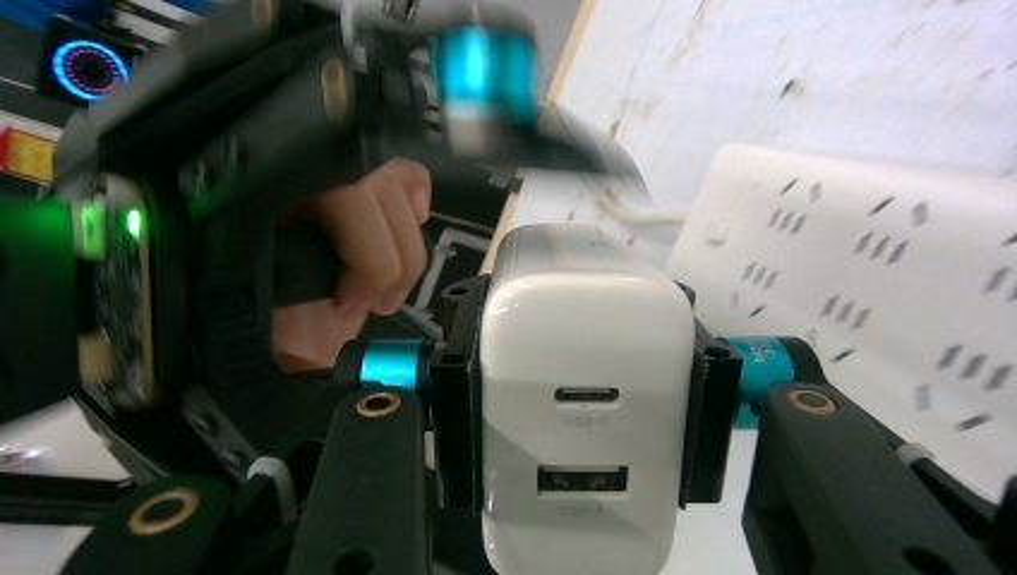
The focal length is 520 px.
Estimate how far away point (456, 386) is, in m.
0.076
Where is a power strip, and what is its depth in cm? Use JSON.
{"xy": [850, 255], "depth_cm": 18.9}
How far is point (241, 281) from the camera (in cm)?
12.4
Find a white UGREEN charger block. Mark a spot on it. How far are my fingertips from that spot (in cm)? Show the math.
Where the fingertips would meet: at (548, 327), depth ≈ 11.2 cm
White UGREEN charger block: at (588, 324), depth ≈ 7.2 cm
Ahead = object depth - fingertip depth = 7.2 - 11.2 = -4.0 cm
Right of the fingertips ≈ 0.2 cm
Down from the fingertips ≈ -0.3 cm
Distance = sqrt(ahead^2 + right^2 + down^2) = sqrt((-4.0)^2 + 0.2^2 + (-0.3)^2) = 4.0 cm
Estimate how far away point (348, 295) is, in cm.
16.5
